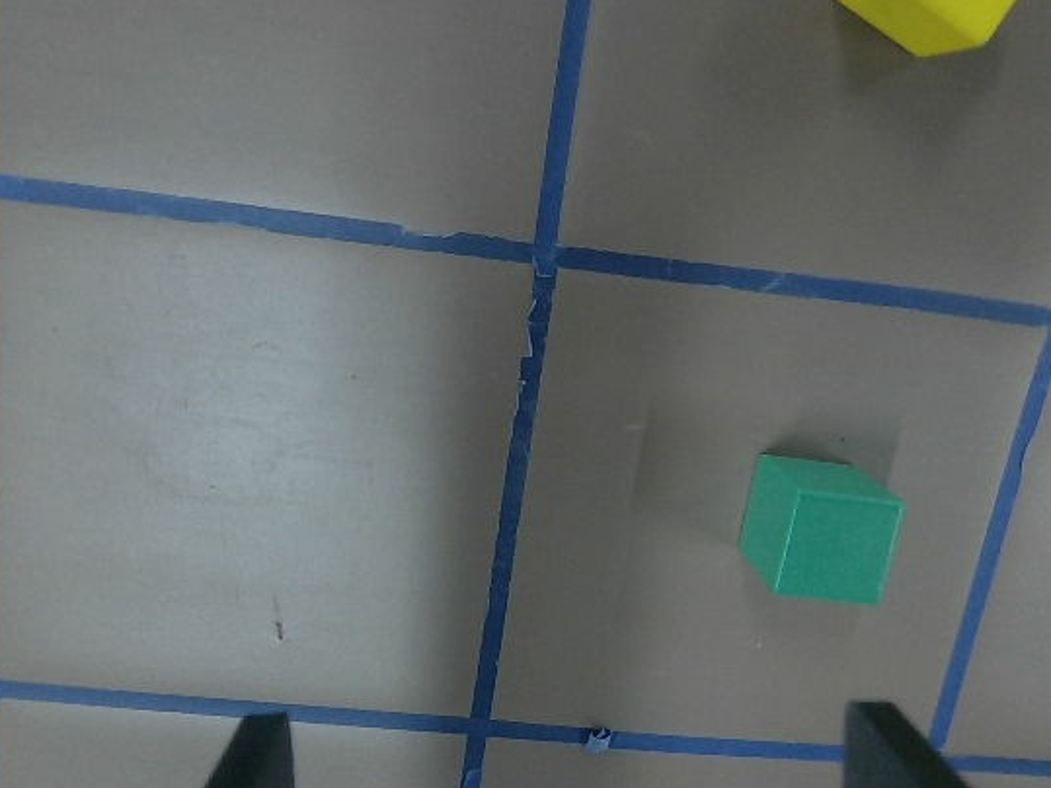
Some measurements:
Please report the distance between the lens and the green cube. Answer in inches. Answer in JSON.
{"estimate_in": 15.1}

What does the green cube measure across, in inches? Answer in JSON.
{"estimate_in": 2.6}

